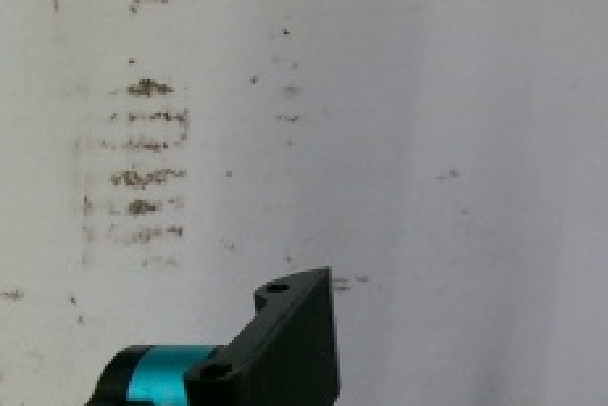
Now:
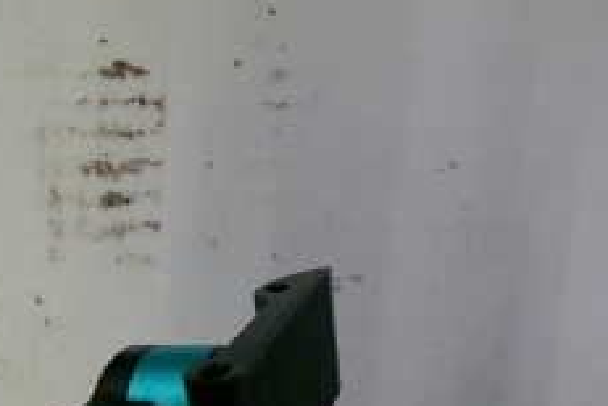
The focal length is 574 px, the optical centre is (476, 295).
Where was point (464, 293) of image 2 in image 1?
[464, 293]
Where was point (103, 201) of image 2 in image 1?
[131, 209]
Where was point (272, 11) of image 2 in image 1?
[285, 32]
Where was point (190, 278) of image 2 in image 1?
[210, 279]
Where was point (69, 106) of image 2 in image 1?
[101, 122]
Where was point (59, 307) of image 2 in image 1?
[91, 306]
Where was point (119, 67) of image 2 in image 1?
[146, 85]
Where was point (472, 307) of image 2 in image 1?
[471, 306]
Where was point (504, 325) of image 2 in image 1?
[501, 323]
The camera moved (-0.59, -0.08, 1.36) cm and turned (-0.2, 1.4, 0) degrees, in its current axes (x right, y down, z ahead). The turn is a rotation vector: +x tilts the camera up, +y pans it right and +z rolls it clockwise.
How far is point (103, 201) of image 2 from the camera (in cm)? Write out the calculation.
In image 1: (131, 209)
Lens distortion: small
Corrected for the turn = (131, 209) rotated by (0.2, -1.4, 0) degrees = (111, 206)
Shift in x = 111 - 103 = 8 px, too small to triangulate
Depth ≈ 20.1 cm
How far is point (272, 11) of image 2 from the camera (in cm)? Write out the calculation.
In image 1: (285, 32)
Lens distortion: small
Corrected for the turn = (285, 32) rotated by (0.2, -1.4, 0) degrees = (269, 27)
Shift in y = 27 - 11 = 16 px
Pixels from centre = 27 - 295 = -268 px
Depth = (focal length * move down - pixels from centre * move ahead) / shift = (574 * (-0.08) - (-268) * 1.36) / 16 = (-45.92 - (-364.48)) / 16 = 318.56 / 16 = 19.9 cm
